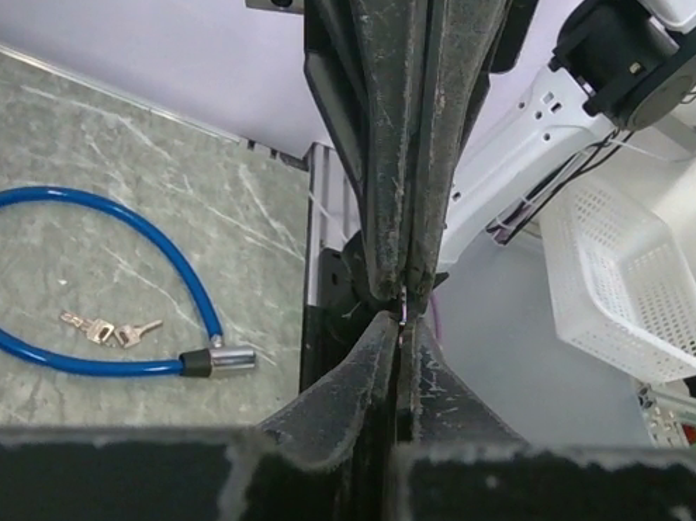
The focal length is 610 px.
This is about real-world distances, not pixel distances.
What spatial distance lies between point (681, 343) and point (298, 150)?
61.0 cm

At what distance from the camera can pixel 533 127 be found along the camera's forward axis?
1.477 feet

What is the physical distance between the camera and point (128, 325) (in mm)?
534

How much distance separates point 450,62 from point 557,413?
68.4cm

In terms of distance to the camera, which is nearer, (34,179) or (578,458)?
(578,458)

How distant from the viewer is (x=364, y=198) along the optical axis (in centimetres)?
13.5

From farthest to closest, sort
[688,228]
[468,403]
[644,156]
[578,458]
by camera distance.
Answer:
[688,228] > [644,156] > [468,403] > [578,458]

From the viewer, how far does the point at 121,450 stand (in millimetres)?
36

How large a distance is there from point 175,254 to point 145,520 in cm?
58.0

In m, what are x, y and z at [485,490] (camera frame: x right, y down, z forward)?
(0.007, 0.012, 0.032)

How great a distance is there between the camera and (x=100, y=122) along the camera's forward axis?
26.27 inches

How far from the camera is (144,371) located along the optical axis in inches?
19.80

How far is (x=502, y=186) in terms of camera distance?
474 millimetres

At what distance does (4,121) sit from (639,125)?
1.863 ft

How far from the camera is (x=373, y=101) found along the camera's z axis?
0.386ft

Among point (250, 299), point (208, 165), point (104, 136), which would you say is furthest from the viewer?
point (208, 165)

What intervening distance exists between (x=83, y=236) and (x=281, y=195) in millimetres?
228

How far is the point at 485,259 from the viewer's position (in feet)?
2.781

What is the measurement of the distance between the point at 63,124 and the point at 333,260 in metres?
0.303

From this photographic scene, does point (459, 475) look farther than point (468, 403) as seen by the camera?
No

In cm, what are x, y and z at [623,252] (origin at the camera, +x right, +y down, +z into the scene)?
(47.8, -1.5, 100.0)

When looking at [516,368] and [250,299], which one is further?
[516,368]

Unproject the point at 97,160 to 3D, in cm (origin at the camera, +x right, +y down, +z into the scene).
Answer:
(-24.3, -9.9, 63.3)
